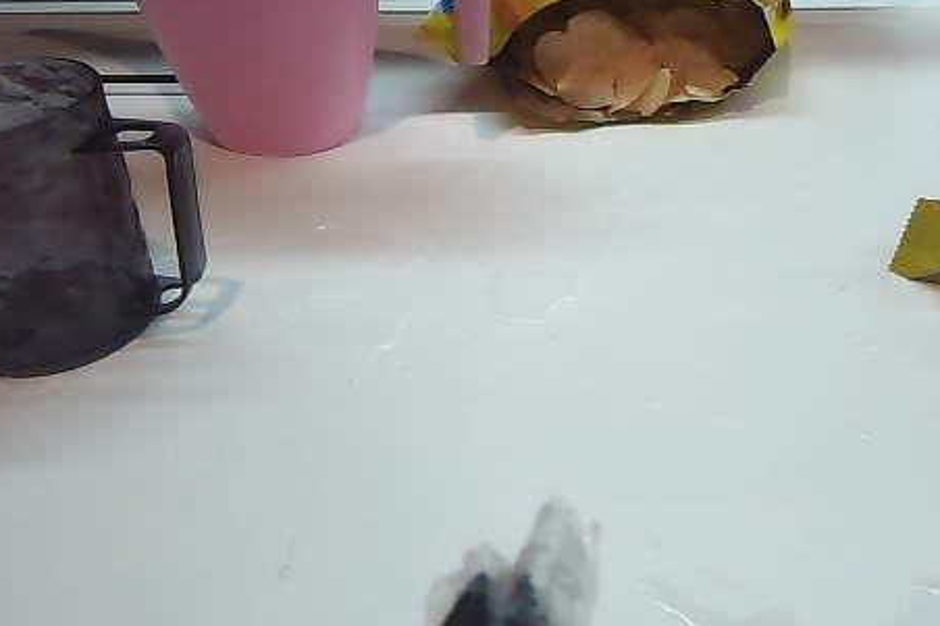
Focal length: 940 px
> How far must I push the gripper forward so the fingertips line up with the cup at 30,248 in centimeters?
Around 21.1 centimeters forward.
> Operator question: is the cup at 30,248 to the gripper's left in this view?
Yes
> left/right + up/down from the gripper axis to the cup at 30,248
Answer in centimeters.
It's 19.0 centimeters left and 9.7 centimeters down.
